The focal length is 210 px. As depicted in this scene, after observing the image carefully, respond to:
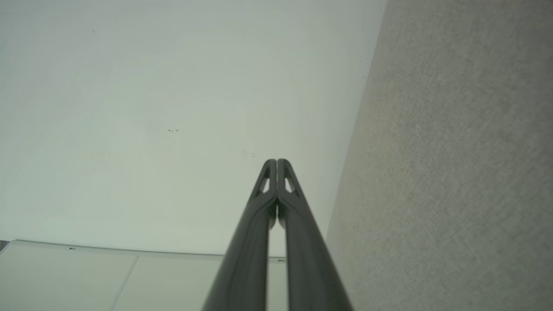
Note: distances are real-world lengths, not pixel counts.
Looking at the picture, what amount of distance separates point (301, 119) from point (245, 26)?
271mm

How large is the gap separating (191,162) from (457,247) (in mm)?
658

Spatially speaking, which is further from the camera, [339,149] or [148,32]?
[339,149]

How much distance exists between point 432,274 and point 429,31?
0.22 metres

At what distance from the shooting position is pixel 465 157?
0.15 metres

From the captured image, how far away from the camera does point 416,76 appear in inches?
8.05

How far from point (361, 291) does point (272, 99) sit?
1.520 feet

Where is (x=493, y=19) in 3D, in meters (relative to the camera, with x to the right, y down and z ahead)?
(0.141, -0.087, 0.126)

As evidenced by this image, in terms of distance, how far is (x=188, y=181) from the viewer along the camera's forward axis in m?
0.71

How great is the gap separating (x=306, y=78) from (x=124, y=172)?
2.156 feet

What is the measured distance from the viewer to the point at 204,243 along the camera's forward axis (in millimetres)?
874

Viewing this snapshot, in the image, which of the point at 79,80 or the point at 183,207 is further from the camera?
the point at 183,207

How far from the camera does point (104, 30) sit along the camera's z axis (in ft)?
1.57

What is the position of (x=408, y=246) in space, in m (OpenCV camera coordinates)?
(0.139, 0.098, 0.215)

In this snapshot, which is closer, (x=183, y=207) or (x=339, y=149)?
(x=339, y=149)

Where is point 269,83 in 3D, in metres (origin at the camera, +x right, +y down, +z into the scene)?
(-0.016, -0.184, 0.549)

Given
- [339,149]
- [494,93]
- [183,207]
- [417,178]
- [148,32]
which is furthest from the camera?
[183,207]

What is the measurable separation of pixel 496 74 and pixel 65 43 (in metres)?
0.79

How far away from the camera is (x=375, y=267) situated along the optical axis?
286 millimetres

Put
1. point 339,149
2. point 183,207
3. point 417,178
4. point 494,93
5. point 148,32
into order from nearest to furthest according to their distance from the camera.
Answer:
1. point 494,93
2. point 417,178
3. point 148,32
4. point 339,149
5. point 183,207

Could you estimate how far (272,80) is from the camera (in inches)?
21.45

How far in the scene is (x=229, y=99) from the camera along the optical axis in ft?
1.87

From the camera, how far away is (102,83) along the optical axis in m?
0.54
